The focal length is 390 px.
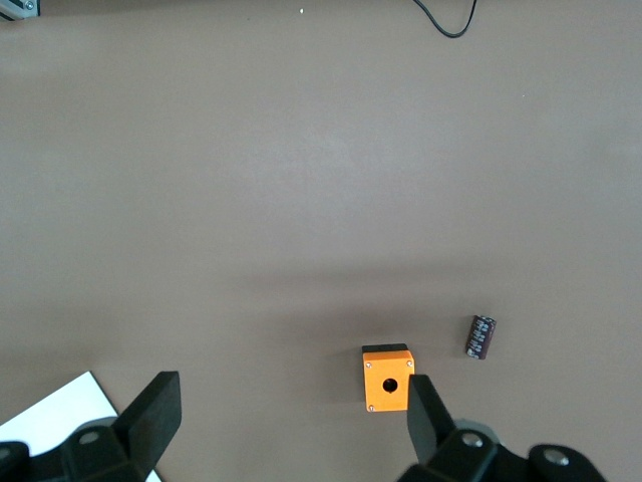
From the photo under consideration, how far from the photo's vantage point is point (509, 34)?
1.839 feet

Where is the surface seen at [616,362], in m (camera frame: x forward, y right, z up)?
(0.603, 0.459, -0.187)

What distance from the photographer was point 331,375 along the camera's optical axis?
0.627 meters

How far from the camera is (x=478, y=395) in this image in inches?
24.36

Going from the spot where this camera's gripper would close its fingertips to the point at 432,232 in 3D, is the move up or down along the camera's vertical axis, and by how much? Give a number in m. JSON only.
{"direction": "up", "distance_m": 0.075}

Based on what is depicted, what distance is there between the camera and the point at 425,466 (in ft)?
0.302

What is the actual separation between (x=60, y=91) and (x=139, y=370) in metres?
0.461

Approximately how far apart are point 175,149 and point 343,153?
0.262 metres

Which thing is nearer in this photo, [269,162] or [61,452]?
[61,452]

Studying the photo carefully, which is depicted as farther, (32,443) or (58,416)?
(58,416)

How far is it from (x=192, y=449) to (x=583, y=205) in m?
0.740

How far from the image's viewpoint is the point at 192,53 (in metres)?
0.585

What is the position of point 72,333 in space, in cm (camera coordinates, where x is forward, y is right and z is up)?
(64.1, -41.8, -15.2)

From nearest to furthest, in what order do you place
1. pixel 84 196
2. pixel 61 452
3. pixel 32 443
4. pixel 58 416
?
1. pixel 61 452
2. pixel 32 443
3. pixel 58 416
4. pixel 84 196

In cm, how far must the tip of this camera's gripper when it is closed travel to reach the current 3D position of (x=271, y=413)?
52.9

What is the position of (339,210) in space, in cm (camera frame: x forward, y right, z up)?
(59.9, 2.5, 4.9)

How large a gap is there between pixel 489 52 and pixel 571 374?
511 millimetres

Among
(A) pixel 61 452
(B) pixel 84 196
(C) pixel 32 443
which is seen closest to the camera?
(A) pixel 61 452

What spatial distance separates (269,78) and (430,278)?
39.2 cm

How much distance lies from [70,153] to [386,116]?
0.499 m

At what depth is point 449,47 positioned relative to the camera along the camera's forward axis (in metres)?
0.567

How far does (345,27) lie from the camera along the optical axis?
0.570 metres

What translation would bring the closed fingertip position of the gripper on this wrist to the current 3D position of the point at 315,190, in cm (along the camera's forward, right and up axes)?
(43.4, -0.2, 14.0)

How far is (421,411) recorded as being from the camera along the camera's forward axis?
0.126 m

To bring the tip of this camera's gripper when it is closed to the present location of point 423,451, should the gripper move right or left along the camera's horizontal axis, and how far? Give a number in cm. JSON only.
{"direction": "right", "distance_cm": 4.4}

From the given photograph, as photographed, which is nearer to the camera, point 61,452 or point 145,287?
point 61,452

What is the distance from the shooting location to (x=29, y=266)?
0.633 m
